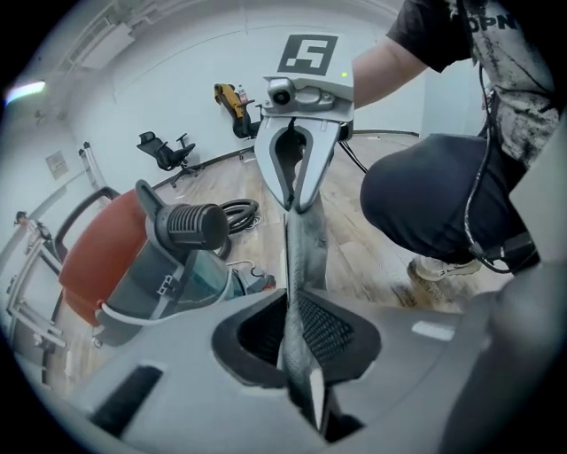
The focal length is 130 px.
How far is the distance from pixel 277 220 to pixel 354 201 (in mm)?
436

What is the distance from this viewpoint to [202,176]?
67.88 inches

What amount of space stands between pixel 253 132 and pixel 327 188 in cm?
148.8

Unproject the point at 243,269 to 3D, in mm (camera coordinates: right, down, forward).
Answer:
(-179, 182, 504)

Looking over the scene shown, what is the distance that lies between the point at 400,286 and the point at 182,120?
314.5 centimetres

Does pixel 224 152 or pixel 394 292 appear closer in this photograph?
pixel 394 292

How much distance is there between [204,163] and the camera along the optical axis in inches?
85.06

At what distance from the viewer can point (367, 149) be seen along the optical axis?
143.1cm

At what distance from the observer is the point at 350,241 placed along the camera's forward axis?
51.4 centimetres

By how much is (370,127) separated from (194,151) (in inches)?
141.91

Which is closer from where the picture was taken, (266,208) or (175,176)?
(266,208)

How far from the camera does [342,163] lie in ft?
3.72

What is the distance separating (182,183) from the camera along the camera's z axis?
1.71 metres

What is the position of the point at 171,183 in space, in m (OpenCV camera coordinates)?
(-2.032, -0.687, 1.855)

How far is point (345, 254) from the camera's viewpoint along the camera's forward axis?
479 millimetres

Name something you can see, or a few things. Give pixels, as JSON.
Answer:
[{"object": "bag", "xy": [301, 257]}, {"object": "office chair", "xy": [164, 151]}]

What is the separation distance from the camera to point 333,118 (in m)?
0.12

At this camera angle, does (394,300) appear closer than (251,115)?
Yes
